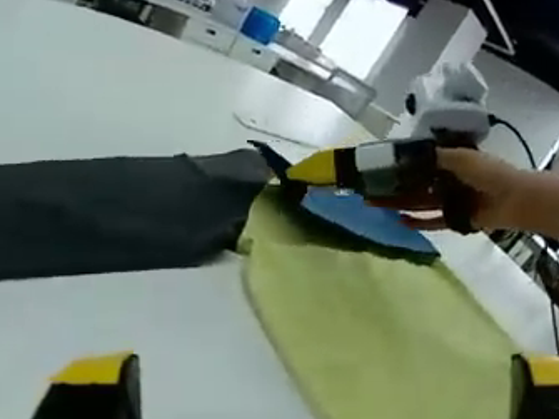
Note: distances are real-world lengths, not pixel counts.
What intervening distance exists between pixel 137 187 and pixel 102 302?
0.12 metres

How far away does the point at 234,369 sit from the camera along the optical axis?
0.19 meters

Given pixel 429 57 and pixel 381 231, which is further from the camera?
pixel 429 57

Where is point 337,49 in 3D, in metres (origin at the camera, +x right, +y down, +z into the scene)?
(1.005, -2.933, 5.898)

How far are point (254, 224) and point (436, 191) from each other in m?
0.17

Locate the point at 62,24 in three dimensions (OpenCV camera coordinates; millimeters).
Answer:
(-455, -370, 542)

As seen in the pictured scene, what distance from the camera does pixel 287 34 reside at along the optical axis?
15.841 feet

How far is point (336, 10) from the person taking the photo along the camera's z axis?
5.96 meters

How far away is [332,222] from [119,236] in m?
0.25

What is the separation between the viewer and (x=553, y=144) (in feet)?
12.46

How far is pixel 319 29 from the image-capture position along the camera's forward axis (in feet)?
20.23

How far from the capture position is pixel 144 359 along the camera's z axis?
0.16m

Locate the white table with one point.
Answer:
(7, 70)

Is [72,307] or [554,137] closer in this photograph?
[72,307]

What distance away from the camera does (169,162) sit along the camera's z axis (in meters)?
0.34

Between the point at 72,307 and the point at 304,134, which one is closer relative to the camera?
the point at 72,307

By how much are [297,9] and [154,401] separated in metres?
7.59

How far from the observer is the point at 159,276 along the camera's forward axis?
0.710 ft
